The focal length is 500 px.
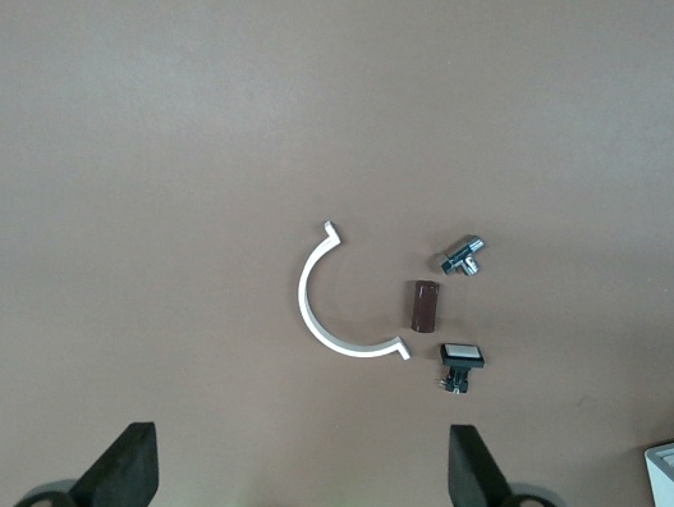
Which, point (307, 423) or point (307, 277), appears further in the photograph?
point (307, 423)

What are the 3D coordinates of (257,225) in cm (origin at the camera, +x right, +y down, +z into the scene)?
(-10.0, -3.4, 62.4)

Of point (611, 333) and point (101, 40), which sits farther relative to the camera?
point (611, 333)

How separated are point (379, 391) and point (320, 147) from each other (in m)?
0.327

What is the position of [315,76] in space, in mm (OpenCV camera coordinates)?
(-26, -208, 587)

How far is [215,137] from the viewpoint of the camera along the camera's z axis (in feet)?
1.984

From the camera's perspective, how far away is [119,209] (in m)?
0.626

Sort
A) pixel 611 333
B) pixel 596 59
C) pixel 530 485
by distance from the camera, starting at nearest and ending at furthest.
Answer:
pixel 596 59, pixel 611 333, pixel 530 485

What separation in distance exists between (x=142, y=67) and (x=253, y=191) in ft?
0.642

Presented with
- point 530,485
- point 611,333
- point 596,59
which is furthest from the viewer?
point 530,485

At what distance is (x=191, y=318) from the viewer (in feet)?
2.139

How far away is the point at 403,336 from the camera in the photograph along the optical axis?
2.119 ft

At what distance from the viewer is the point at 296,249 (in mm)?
628

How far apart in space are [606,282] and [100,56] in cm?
67.9

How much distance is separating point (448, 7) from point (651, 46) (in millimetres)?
236

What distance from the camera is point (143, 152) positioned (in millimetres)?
611

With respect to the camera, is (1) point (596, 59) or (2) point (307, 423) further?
(2) point (307, 423)

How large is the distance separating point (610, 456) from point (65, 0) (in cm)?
90.3

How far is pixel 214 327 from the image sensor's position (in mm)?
653

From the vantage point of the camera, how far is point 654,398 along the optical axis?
2.134 ft

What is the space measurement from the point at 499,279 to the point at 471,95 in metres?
0.227

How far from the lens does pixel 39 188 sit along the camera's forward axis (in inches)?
24.60

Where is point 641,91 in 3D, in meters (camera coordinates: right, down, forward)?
(0.353, -0.187, 0.576)
